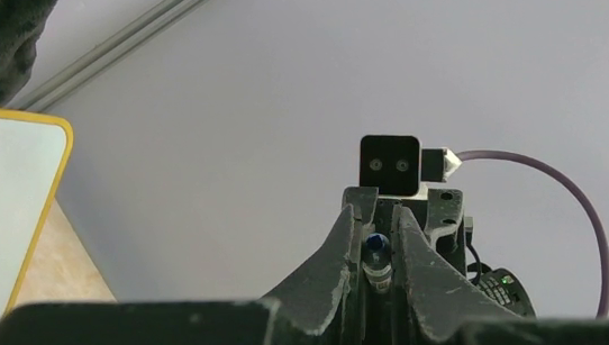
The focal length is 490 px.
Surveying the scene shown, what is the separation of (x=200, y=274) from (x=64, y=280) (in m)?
0.200

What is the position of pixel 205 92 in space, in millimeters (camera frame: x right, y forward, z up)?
(-169, 874, 140)

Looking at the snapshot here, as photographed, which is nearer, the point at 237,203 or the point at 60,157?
the point at 60,157

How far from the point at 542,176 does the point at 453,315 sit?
0.771 m

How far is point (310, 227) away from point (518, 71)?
1.442 ft

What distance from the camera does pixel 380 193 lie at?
0.327 m

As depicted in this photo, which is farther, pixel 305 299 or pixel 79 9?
pixel 79 9

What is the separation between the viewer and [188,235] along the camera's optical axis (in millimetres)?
854

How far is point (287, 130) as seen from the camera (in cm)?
84.0

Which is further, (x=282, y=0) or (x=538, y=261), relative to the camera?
(x=282, y=0)

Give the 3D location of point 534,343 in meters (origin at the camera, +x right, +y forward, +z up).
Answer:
(0.016, 0.032, -0.012)

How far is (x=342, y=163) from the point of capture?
32.17 inches

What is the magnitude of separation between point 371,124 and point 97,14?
47.4 cm

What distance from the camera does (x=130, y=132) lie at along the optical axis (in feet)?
2.923

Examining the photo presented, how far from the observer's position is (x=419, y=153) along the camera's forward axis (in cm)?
32.3

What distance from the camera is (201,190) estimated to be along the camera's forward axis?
0.858m

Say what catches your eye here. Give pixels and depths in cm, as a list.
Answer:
- marker [376, 246]: 12.7 cm

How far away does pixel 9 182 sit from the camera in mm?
369
